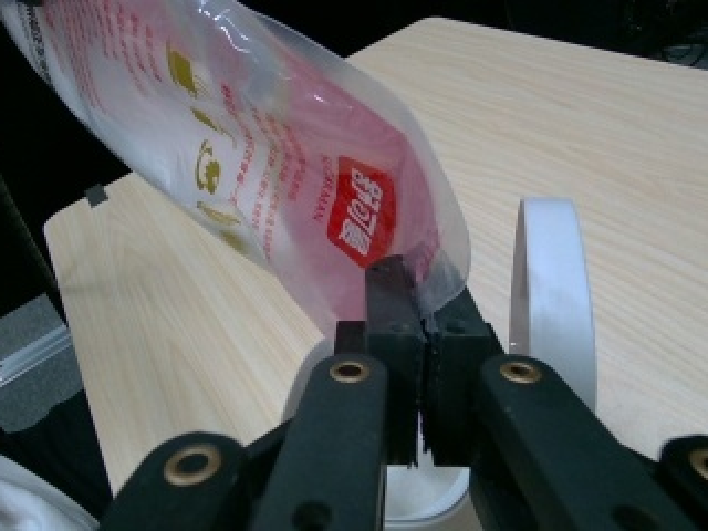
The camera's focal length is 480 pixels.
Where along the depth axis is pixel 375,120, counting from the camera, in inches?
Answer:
approx. 4.1 inches
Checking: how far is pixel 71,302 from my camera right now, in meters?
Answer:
approx. 0.440 meters
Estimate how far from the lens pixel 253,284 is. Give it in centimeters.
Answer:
approx. 39.3 centimeters
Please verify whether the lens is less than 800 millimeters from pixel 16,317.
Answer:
no
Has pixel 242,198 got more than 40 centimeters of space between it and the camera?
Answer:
no
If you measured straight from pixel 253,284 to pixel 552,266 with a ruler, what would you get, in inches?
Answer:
approx. 12.6 inches
